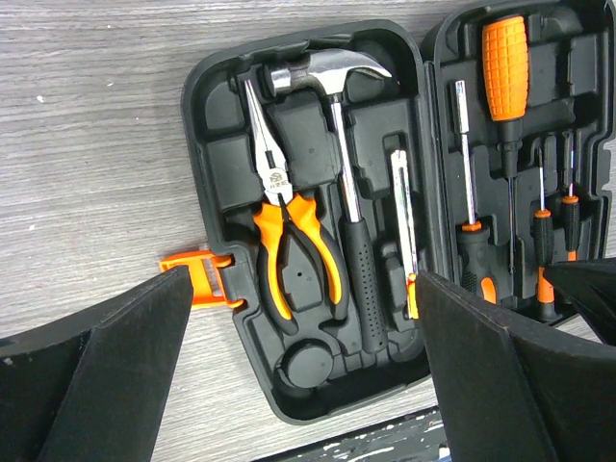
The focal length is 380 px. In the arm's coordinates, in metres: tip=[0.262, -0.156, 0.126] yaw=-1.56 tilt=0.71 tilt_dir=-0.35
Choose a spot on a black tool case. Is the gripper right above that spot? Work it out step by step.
Black tool case: at (315, 374)
Going straight down, the gripper lands at: (262, 228)
Error right in the image: about 0.039 m
Error up in the image: about -0.113 m
Image right, in the arm's axes = (cos(yaw), sin(yaw)) = (cos(-1.56), sin(-1.56)) = (0.011, -1.000)
Image up, in the arm's axes = (-sin(yaw), cos(yaw)) = (1.000, 0.011)
Move = error right * image right + error up * image up = 0.039 * (0.011, -1.000) + (-0.113) * (1.000, 0.011) = (-0.113, -0.040) m
Goal = tip + move = (0.262, -0.156) + (-0.113, -0.040) = (0.149, -0.196) m
Length of the move = sqrt((-0.113)^2 + (-0.040)^2) = 0.120 m
Lined up (within 0.02 m)? 0.120 >= 0.02, so no
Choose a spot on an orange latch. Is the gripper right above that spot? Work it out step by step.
Orange latch: at (204, 298)
Going straight down, the gripper lands at: (262, 228)
Error right in the image: about -0.036 m
Error up in the image: about -0.052 m
Image right, in the arm's axes = (cos(yaw), sin(yaw)) = (cos(-1.56), sin(-1.56)) = (0.011, -1.000)
Image up, in the arm's axes = (-sin(yaw), cos(yaw)) = (1.000, 0.011)
Move = error right * image right + error up * image up = -0.036 * (0.011, -1.000) + (-0.052) * (1.000, 0.011) = (-0.052, 0.035) m
Goal = tip + move = (0.262, -0.156) + (-0.052, 0.035) = (0.210, -0.121) m
Length of the move = sqrt((-0.052)^2 + 0.035^2) = 0.063 m
Lined up (within 0.02 m)? 0.063 >= 0.02, so no
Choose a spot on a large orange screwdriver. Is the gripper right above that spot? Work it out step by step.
Large orange screwdriver: at (505, 47)
Going straight down, the gripper lands at: (262, 228)
Error right in the image: about 0.153 m
Error up in the image: about 0.112 m
Image right, in the arm's axes = (cos(yaw), sin(yaw)) = (cos(-1.56), sin(-1.56)) = (0.011, -1.000)
Image up, in the arm's axes = (-sin(yaw), cos(yaw)) = (1.000, 0.011)
Move = error right * image right + error up * image up = 0.153 * (0.011, -1.000) + 0.112 * (1.000, 0.011) = (0.114, -0.152) m
Goal = tip + move = (0.262, -0.156) + (0.114, -0.152) = (0.376, -0.308) m
Length of the move = sqrt(0.114^2 + (-0.152)^2) = 0.190 m
Lined up (within 0.02 m)? 0.190 >= 0.02, so no
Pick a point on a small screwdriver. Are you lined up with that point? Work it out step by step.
Small screwdriver: at (477, 281)
Going straight down, the gripper lands at: (262, 228)
Error right in the image: about 0.160 m
Error up in the image: about -0.047 m
Image right, in the arm's axes = (cos(yaw), sin(yaw)) = (cos(-1.56), sin(-1.56)) = (0.011, -1.000)
Image up, in the arm's axes = (-sin(yaw), cos(yaw)) = (1.000, 0.011)
Move = error right * image right + error up * image up = 0.160 * (0.011, -1.000) + (-0.047) * (1.000, 0.011) = (-0.045, -0.161) m
Goal = tip + move = (0.262, -0.156) + (-0.045, -0.161) = (0.217, -0.317) m
Length of the move = sqrt((-0.045)^2 + (-0.161)^2) = 0.167 m
Lined up (within 0.02 m)? 0.167 >= 0.02, so no
